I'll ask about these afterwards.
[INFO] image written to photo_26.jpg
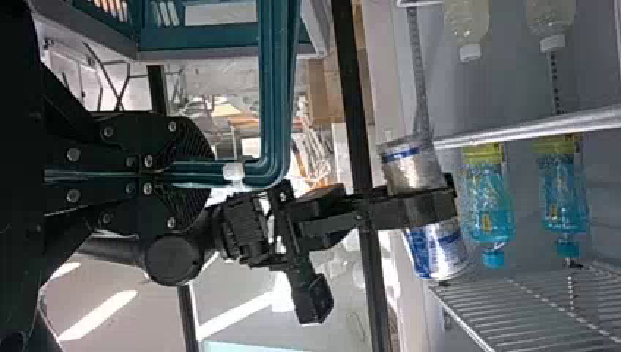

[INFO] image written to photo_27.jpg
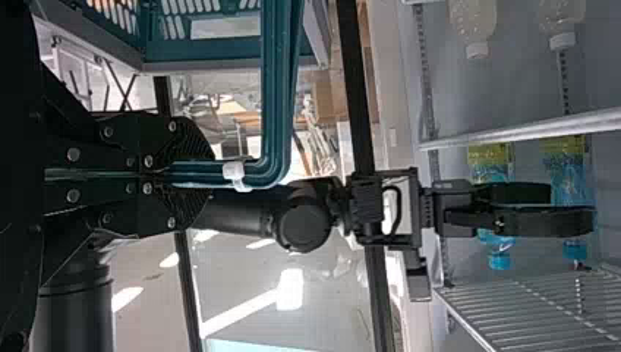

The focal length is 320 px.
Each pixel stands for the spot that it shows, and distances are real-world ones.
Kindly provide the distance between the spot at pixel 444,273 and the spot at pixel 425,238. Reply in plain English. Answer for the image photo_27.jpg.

It comes to 3.1 in.

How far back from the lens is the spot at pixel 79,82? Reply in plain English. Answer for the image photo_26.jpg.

102.7 in, roughly.

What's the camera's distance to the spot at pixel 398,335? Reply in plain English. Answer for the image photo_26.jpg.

Approximately 26.5 in.

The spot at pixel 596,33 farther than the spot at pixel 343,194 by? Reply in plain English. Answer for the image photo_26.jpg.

Roughly 8.5 in farther from the camera.

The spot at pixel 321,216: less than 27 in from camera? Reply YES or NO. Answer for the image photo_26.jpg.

YES

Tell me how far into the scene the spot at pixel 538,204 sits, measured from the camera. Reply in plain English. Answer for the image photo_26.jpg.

Approximately 25.8 in.

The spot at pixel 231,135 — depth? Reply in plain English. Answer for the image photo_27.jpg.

Roughly 33.2 in.

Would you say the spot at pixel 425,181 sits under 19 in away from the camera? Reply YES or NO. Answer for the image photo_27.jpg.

NO

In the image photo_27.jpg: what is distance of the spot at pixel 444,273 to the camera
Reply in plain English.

About 24.9 in from the camera.

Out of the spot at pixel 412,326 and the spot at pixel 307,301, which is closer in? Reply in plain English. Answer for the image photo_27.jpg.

The nearer one is the spot at pixel 412,326.

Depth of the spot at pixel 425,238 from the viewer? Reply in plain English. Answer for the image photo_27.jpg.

It's 25.3 in away.

